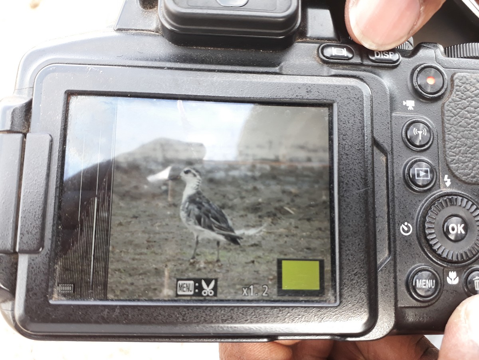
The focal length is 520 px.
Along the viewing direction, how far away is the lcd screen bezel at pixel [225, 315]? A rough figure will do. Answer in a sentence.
The distance from the camera to the lcd screen bezel at pixel [225, 315] comes out to 12 cm.
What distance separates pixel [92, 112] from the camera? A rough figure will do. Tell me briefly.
Measured from the camera, pixel [92, 112] is 12 cm away.
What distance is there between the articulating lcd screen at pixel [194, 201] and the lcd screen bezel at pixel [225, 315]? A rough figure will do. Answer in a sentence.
As the crow flies, the articulating lcd screen at pixel [194, 201] to the lcd screen bezel at pixel [225, 315] is 3 cm.
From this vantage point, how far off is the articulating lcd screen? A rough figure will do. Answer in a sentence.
By my estimate, the articulating lcd screen is 12 cm from the camera.
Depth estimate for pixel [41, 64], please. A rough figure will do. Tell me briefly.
The camera sees pixel [41, 64] at a depth of 12 cm.
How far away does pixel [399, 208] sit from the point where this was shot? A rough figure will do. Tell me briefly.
The distance from the camera to pixel [399, 208] is 12 cm.
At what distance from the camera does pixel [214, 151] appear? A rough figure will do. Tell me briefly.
From the lens, pixel [214, 151] is about 12 cm away.
